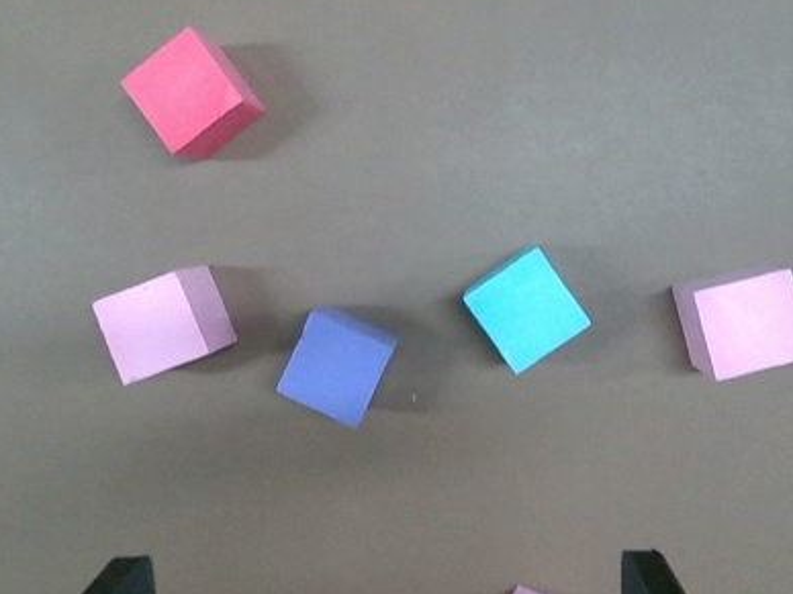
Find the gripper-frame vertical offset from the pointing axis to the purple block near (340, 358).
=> Go 3.5 cm down.
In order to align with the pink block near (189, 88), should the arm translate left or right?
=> The pink block near (189, 88)? left.
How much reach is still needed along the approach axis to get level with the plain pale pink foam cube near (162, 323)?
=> 35.7 cm.
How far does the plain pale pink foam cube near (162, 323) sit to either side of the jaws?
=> 16.9 cm left.
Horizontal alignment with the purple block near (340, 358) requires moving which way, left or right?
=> Should be left.
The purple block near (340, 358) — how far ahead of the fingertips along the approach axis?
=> The purple block near (340, 358): 34.9 cm.
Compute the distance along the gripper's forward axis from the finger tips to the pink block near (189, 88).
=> Estimated 36.5 cm.
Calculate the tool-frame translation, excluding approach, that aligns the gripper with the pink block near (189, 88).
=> Go 14.9 cm left and 13.9 cm up.
